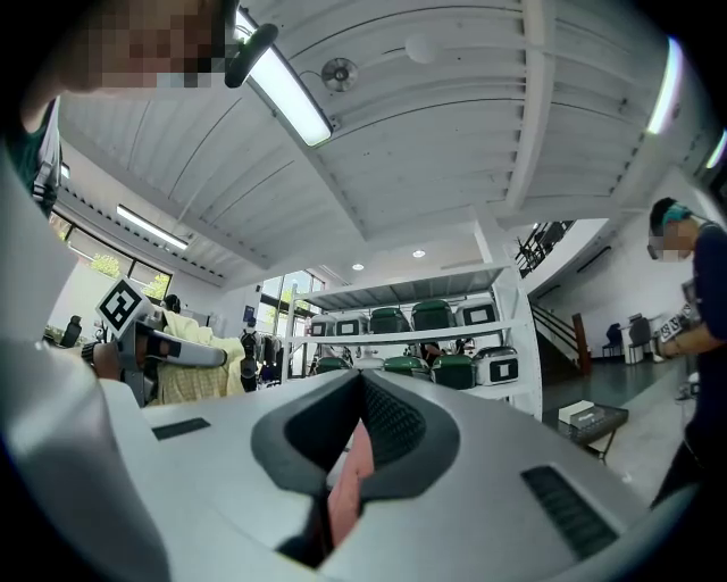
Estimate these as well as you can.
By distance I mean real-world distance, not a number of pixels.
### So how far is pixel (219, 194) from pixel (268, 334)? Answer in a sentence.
The segment joining pixel (219, 194) and pixel (268, 334) has a length of 4.17 m.

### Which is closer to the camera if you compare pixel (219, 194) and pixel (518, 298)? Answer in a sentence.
Looking at pixel (219, 194) and pixel (518, 298), what sits nearer the lens is pixel (518, 298).

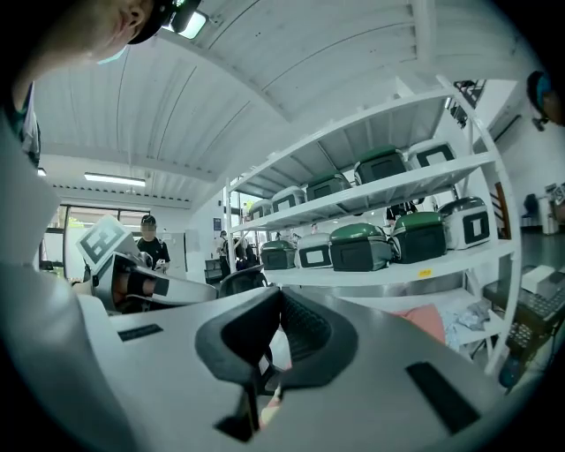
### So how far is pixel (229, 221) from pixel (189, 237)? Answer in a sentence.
The segment joining pixel (229, 221) and pixel (189, 237) has a length of 2.94 m.

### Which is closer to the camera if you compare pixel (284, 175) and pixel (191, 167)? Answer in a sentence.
Looking at pixel (284, 175) and pixel (191, 167), what sits nearer the lens is pixel (284, 175).

